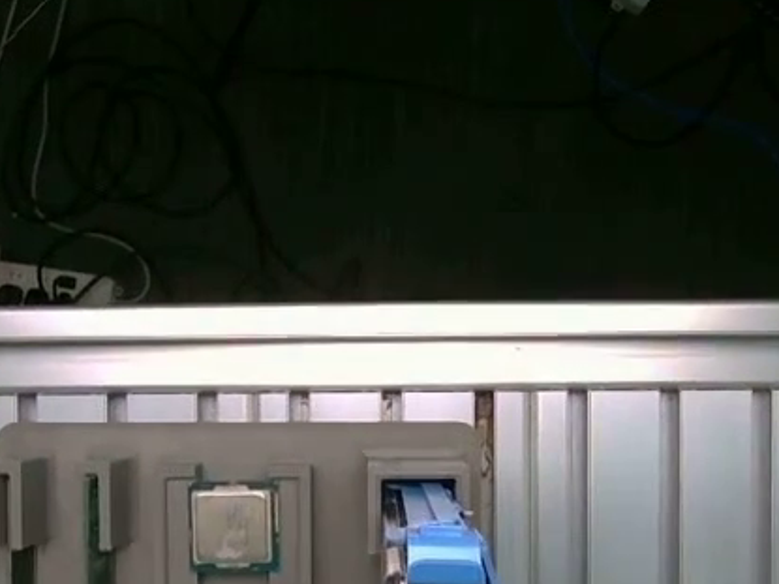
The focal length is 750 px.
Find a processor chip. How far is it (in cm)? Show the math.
Location: (233, 534)
Endpoints: (234, 485), (234, 569)
Apparent size = 569 − 485 = 84 px
Real size ≈ 3.5 cm
Distance from the camera = focal length × real size / apparent size = 750 × 3.5 / 84 = 31.2 cm
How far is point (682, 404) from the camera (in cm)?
31.6
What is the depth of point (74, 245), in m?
1.144
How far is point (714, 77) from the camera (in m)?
1.119
